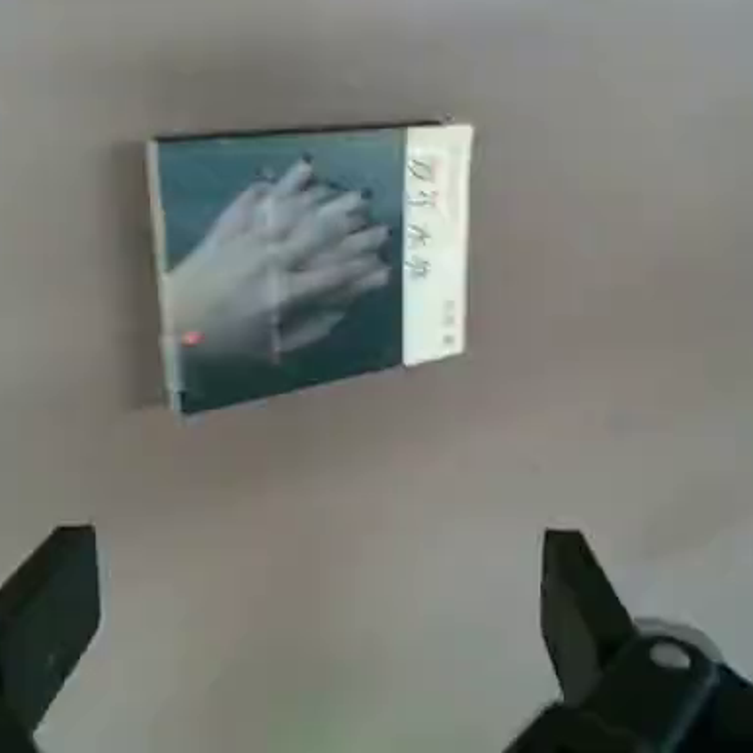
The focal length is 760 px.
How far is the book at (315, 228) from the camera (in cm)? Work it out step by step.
True size ≈ 16.3 cm
Opposite edges: (308, 128), (327, 381)
Size in pixels = sqrt((327 - 308)^2 + (381 - 128)^2) = 254 px
Distance from the camera = focal length * true size / size in pixels = 760 * 16.3 / 254 = 48.8 cm
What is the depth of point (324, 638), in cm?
59.8
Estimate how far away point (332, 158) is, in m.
0.458
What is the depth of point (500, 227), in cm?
55.0
